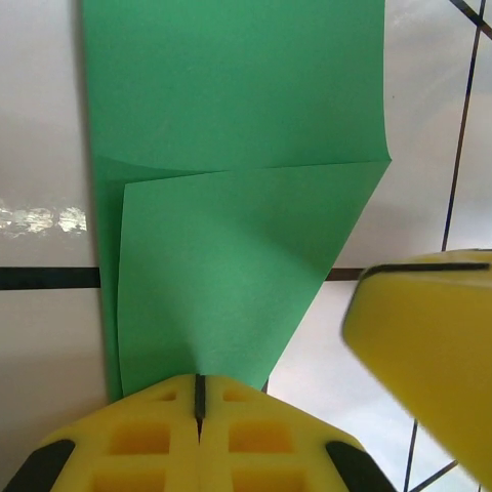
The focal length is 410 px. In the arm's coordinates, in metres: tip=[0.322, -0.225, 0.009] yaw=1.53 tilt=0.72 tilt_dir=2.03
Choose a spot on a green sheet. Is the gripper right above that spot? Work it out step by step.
Green sheet: at (206, 87)
Going straight down, the gripper lands at: (192, 391)
Offset right in the picture ≈ 0.002 m
Offset up in the picture ≈ 0.069 m
Picture right, in the arm's axes = (cos(yaw), sin(yaw)) = (cos(1.53), sin(1.53)) = (0.041, 0.999)
Picture up, in the arm's axes = (-sin(yaw), cos(yaw)) = (-0.999, 0.041)
Move = offset right · picture right + offset up · picture up = 0.002 · (0.041, 0.999) + 0.069 · (-0.999, 0.041) = (-0.069, 0.005) m
Target = tip + move = (0.322, -0.225) + (-0.069, 0.005) = (0.253, -0.220) m
Length of the move = √((-0.069)² + 0.005²) = 0.069 m
Lined up (within 0.02 m)? 0.069 ≥ 0.02, so no
